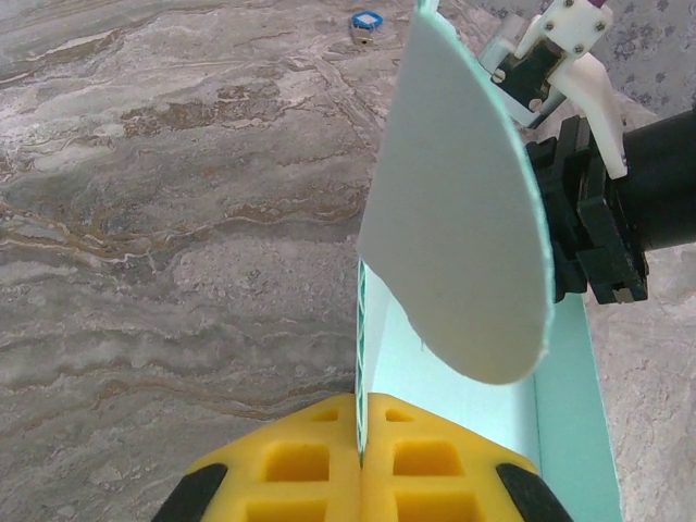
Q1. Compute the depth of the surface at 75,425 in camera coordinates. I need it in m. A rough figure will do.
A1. 0.17m or so.

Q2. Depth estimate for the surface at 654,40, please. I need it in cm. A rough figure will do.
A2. Roughly 52cm.

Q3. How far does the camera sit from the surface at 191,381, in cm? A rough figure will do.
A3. I'd say 19cm.

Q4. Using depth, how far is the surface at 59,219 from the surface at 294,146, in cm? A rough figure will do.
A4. Straight line: 15cm.

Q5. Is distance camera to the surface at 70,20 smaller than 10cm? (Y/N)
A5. N

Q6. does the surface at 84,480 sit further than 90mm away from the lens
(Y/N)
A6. Y

